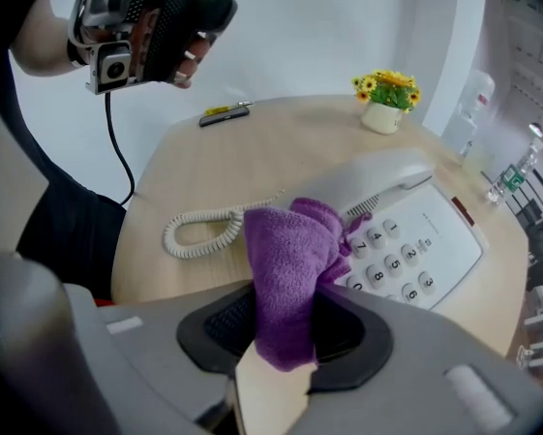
What depth does the camera see the point at (339, 145) at? Report lengths in inches. No need to be exact. Answer: 11
How far back from the lens is the purple cloth seen at (291, 259)? Report lengths in inches. No need to be exact. Answer: 3
Are the camera and the handset seen at (369, 185) separated by more than 6 inches? (Y/N) Answer: N
the camera and the desk phone seen at (417, 243) more than 8 inches apart? (Y/N) Answer: N
From where the camera stands, is the point at (257, 121) or the point at (184, 165) closer? Answer: point at (184, 165)
camera to the point at (287, 277) distance pls
Report lengths in inches. No need to be exact. Answer: 3
